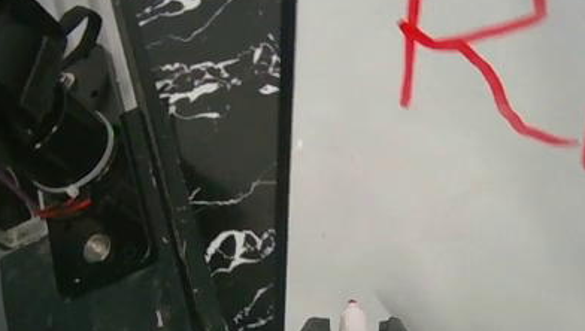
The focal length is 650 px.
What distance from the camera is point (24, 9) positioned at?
374 mm

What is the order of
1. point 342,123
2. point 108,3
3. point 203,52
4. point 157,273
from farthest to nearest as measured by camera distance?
point 108,3, point 203,52, point 157,273, point 342,123

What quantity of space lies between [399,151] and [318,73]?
0.033m

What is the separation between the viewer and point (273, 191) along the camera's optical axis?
41.2 cm

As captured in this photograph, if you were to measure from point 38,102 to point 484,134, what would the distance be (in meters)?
0.286

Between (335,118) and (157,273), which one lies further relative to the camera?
(157,273)

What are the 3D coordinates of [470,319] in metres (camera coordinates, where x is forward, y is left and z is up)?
(0.189, -0.054, -0.047)

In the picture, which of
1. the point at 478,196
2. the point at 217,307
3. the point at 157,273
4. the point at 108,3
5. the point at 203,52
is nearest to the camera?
the point at 478,196

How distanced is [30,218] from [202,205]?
13.3 centimetres

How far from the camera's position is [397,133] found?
18.3 cm

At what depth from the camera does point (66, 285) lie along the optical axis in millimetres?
432

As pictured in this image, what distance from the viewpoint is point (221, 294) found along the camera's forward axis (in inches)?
15.37

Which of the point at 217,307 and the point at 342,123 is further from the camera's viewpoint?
the point at 217,307

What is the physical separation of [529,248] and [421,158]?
0.127 ft

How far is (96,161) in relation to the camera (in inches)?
17.63

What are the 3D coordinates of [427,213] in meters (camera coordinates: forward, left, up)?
(0.187, -0.040, -0.014)

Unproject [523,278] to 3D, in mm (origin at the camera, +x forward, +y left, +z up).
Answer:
(173, -64, -31)

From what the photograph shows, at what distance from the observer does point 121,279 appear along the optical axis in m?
0.423

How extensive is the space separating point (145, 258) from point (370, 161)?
262mm

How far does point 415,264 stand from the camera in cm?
19.6

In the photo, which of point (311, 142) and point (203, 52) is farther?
point (203, 52)

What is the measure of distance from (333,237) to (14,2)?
245 millimetres

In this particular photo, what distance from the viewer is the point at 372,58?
180mm
